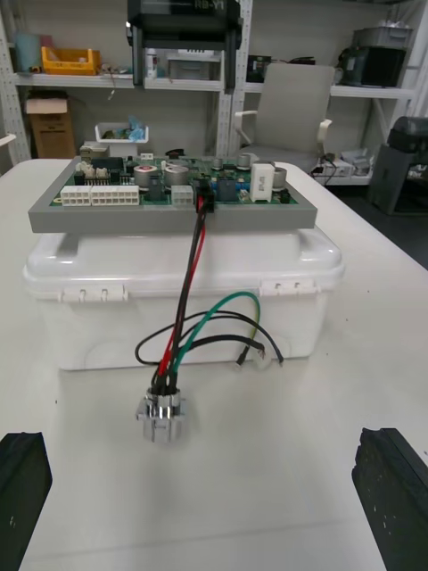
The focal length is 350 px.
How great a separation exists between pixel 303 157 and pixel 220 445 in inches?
86.66

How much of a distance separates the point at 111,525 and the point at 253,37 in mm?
3221

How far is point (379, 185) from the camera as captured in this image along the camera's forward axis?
2767mm

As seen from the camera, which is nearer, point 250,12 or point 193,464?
point 193,464

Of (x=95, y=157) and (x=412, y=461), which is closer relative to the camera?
(x=412, y=461)

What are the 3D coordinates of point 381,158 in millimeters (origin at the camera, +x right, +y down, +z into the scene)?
(1342, -995, 2738)

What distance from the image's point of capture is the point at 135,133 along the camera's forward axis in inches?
99.54

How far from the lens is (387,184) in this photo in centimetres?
268.1

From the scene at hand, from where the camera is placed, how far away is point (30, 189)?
0.71 m

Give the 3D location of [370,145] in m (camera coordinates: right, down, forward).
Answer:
(1.414, -1.229, 3.078)

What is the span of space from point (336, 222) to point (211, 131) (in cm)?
241.8

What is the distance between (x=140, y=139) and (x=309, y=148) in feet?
3.85

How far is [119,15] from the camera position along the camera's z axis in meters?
2.44

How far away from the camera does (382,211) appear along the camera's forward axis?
274.4 centimetres

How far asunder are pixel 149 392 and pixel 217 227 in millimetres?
120

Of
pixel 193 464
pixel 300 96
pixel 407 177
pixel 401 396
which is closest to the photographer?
pixel 193 464

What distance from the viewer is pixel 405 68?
2631 millimetres

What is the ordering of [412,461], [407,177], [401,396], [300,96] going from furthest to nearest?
[407,177] → [300,96] → [401,396] → [412,461]

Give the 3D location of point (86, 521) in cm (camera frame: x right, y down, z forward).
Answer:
(-7.2, 13.8, 20.0)

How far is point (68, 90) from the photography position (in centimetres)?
252.9

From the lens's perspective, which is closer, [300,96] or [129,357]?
[129,357]

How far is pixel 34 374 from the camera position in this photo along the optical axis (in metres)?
0.29

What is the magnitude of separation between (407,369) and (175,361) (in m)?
0.23
